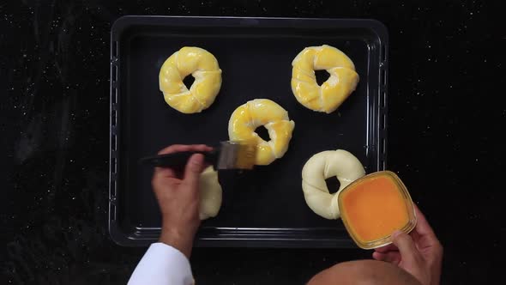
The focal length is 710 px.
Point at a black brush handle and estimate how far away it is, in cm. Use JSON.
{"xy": [179, 159], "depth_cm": 111.3}
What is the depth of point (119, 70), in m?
1.18
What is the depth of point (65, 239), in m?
1.22
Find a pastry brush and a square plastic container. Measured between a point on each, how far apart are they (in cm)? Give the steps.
Pastry brush: pixel (211, 157), depth ≈ 113.2 cm
Square plastic container: pixel (376, 209), depth ≈ 110.8 cm
Difference in the image plane ≈ 27.2 cm
Depth difference = 113.2 − 110.8 = 2.4 cm
Distance = √(difference in the image plane² + depth difference²) = √(27.2² + 2.4²) = 27.3 cm
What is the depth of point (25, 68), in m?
1.22
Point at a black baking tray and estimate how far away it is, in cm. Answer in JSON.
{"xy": [243, 81], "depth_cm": 119.7}
